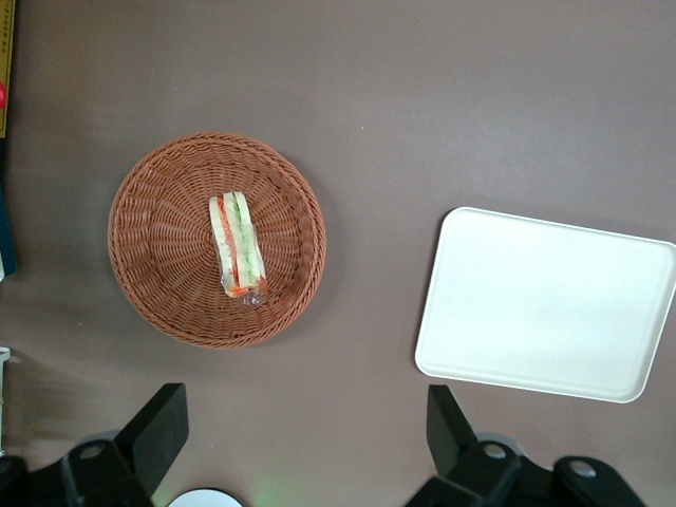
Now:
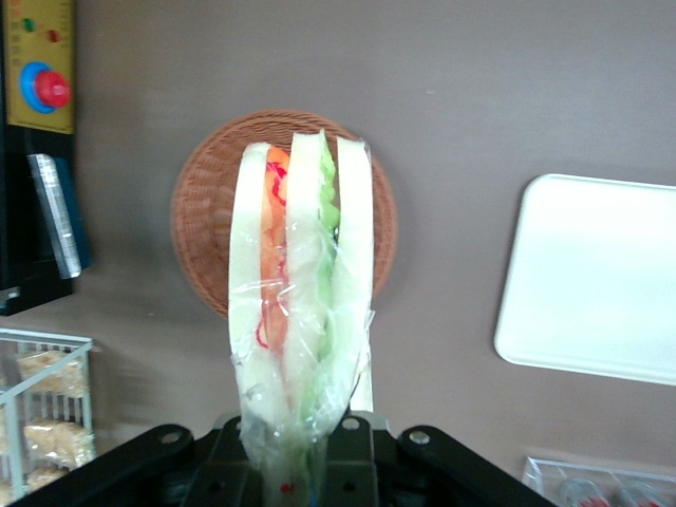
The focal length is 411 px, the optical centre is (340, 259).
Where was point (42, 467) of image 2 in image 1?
out of view
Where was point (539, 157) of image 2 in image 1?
[455, 192]
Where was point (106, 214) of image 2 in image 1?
[36, 221]
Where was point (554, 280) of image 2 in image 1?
[466, 301]
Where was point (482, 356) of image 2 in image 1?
[402, 369]
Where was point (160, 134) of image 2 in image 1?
[100, 145]
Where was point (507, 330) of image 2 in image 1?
[425, 344]
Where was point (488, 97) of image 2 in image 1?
[412, 136]
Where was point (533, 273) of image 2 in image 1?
[449, 294]
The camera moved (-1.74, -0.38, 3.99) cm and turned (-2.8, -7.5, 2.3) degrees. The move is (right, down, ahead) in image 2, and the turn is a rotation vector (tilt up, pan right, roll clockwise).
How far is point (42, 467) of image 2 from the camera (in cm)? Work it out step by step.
Same point in image 1: out of view, so can't triangulate
Depth ~ 66.2 cm
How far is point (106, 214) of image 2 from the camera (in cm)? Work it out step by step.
Same point in image 1: (36, 221)
Lens distortion: small
With the camera's turn undone = (36, 221) rotated by (2.8, 7.5, -2.3) degrees = (110, 215)
Disparity in x = 110 - 106 = 4 px, too small to triangulate
Depth ~ 59.4 cm
